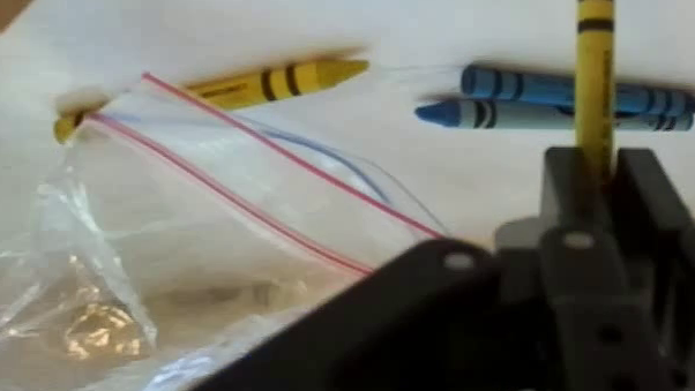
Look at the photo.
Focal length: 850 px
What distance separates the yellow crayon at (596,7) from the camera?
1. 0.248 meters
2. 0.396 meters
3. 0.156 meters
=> 3. 0.156 meters
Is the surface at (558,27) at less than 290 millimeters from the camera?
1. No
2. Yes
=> 2. Yes
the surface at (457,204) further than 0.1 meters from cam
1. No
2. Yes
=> 2. Yes
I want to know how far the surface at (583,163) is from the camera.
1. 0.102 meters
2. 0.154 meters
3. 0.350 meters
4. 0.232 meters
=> 2. 0.154 meters
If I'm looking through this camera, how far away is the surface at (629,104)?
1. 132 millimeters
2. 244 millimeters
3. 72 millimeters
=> 2. 244 millimeters
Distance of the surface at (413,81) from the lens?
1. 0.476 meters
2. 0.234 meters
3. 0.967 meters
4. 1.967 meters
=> 2. 0.234 meters
